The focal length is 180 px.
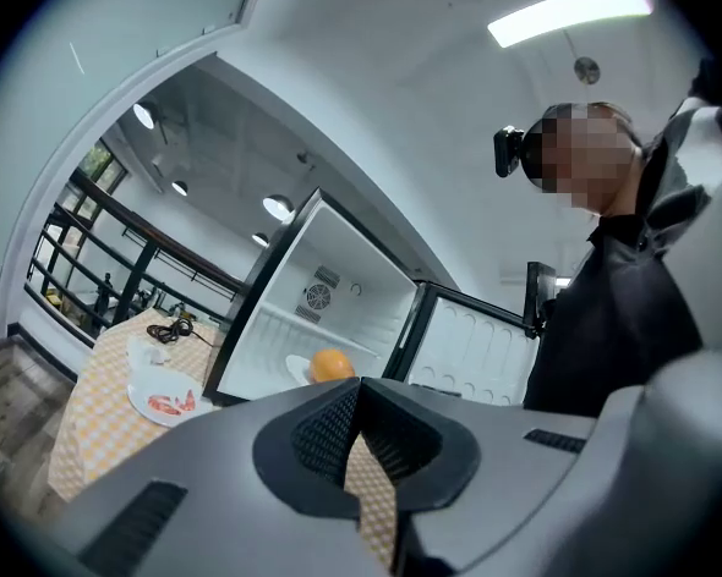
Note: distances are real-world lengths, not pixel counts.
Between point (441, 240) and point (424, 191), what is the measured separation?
610 mm

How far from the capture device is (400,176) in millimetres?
1631

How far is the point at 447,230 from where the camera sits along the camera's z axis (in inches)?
86.42

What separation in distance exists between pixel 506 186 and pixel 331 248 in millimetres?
3044

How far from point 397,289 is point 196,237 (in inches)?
202.79

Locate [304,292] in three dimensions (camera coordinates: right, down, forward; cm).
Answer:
(-17.8, 1.4, 56.3)

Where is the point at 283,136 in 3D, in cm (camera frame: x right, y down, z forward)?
(-107.5, -212.5, 201.5)

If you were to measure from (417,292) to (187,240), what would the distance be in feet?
17.602

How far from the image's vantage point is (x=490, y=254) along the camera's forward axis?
3166 mm

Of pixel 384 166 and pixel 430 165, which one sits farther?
pixel 430 165

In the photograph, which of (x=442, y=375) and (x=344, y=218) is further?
(x=442, y=375)

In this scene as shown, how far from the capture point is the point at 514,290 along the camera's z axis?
12.150 ft

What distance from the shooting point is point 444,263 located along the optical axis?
2.154 meters

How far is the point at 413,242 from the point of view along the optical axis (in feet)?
6.401

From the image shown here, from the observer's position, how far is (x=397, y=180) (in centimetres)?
159.3

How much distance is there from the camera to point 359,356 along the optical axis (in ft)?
1.913

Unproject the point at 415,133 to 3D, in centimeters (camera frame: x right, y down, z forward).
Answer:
(64.2, -180.5, 173.4)

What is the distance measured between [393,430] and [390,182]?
71.17 inches

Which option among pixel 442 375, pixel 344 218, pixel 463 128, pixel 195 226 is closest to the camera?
pixel 344 218

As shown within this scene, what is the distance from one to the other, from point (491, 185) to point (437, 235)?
139.6 cm

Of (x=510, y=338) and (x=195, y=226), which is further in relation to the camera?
(x=195, y=226)

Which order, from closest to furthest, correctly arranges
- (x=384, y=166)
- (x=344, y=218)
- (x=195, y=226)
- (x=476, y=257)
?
(x=344, y=218) < (x=384, y=166) < (x=476, y=257) < (x=195, y=226)

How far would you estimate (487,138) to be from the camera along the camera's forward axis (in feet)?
5.524
